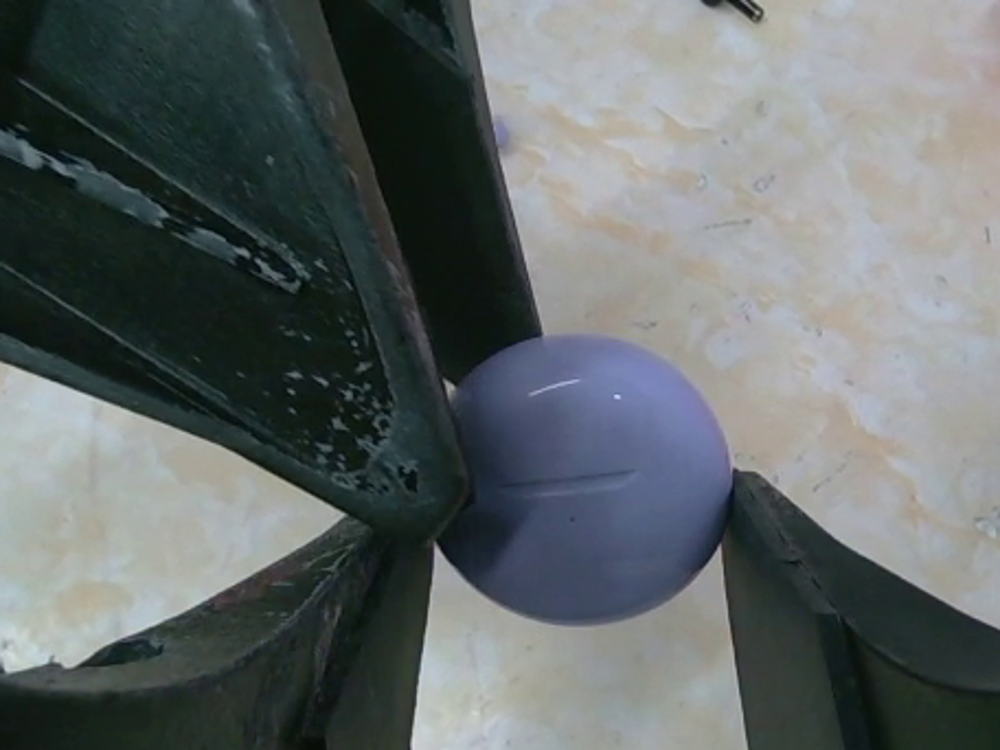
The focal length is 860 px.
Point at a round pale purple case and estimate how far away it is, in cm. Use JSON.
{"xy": [595, 450], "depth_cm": 12.5}
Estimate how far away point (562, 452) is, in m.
0.125
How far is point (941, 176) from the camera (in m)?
0.350
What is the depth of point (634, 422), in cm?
12.5
